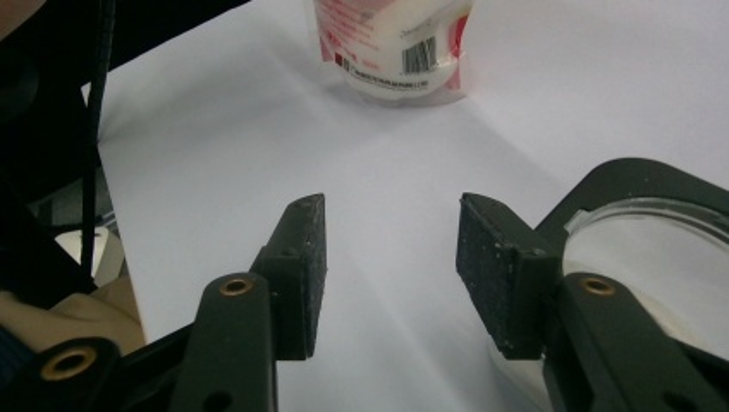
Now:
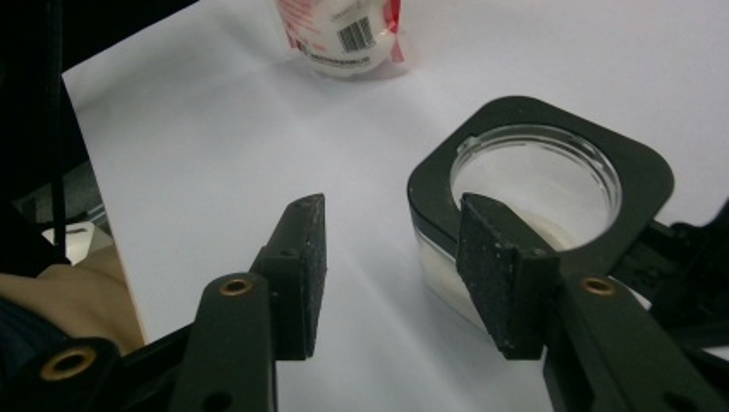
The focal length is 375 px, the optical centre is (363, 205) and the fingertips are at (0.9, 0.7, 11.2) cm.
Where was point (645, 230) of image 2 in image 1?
out of view
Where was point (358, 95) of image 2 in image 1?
[403, 123]
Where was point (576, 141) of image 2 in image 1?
[724, 223]
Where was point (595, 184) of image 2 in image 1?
out of view
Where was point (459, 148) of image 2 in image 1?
[569, 225]
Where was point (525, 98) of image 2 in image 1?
[651, 162]
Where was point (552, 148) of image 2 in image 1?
[684, 226]
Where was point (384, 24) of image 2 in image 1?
[448, 47]
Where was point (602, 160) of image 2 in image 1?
out of view
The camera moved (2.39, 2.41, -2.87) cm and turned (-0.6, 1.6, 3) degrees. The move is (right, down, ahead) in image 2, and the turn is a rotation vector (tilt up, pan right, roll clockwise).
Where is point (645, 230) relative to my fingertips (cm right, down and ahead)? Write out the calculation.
Same point in image 1: out of view, so can't triangulate
Estimated depth ≈ 11.8 cm
Right of the camera = (x - centre x) · depth / focal length = (645 - 363) · 11.8 / 375 = 8.9 cm
Down from the camera = (y - centre y) · depth / focal length = (230 - 205) · 11.8 / 375 = 0.8 cm
From the fingertips = (right, down, depth) - fingertips = (8.9, 0.8, 11.8) - (0.9, 0.7, 11.2) = (8.0, 0.1, 0.6) cm
Between the fingers? no
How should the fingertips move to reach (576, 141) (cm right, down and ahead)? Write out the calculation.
Same point in image 1: (724, 223)
Lens distortion: small
Without the rotation = (724, 223) rotated by (0.6, -1.6, -3) degrees = (705, 201)
Parallax in x = 705 - 576 = 129 px
Pixels from centre = 705 - 363 = 342 px
Depth = (focal length · move right - pixels from centre · move ahead) / parallax = (375 · 2.39 - 342 · (-2.87)) / 129 = (896.25 - (-981.54)) / 129 = 1877.79 / 129 = 14.6 cm
Right of the camera = (x - centre x) · depth / focal length = (576 - 363) · 14.6 / 375 = 8.3 cm
Down from the camera = (y - centre y) · depth / focal length = (141 - 205) · 14.6 / 375 = -2.5 cm
From the fingertips = (right, down, depth) - fingertips = (8.3, -2.5, 14.6) - (0.9, 0.7, 11.2) = (7.4, -3.2, 3.4) cm
Between the fingers? no
